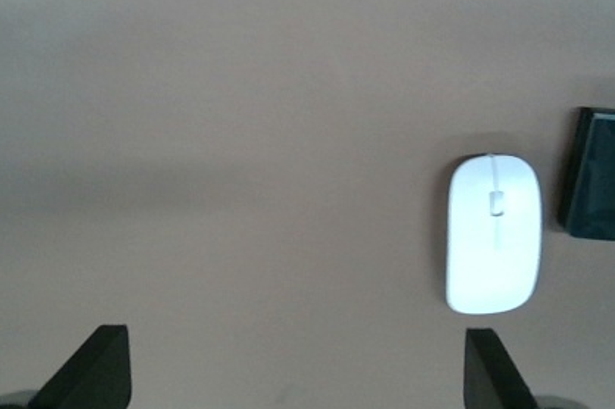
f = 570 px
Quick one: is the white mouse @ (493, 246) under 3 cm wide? no
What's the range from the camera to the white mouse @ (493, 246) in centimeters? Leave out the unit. 35.5
